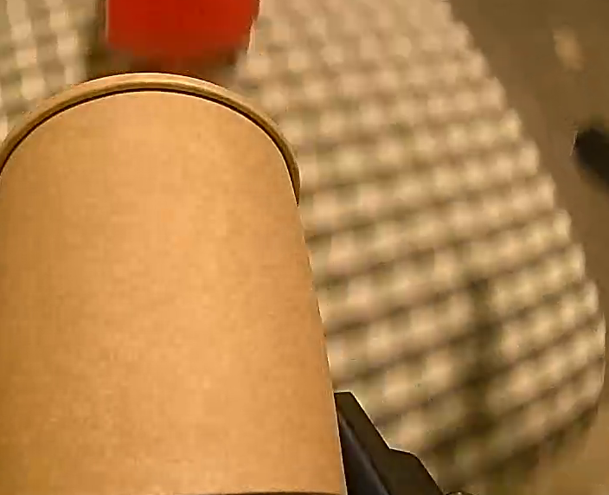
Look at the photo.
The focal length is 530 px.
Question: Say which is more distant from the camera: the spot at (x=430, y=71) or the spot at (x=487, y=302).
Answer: spot at (x=430, y=71)

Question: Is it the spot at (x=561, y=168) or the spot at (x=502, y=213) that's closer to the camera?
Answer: spot at (x=502, y=213)

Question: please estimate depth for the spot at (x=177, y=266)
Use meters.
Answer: 0.083

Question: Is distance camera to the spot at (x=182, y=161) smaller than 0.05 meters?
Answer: Nope.

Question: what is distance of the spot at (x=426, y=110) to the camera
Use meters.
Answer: 0.249

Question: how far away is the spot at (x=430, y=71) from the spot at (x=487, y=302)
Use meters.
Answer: 0.118

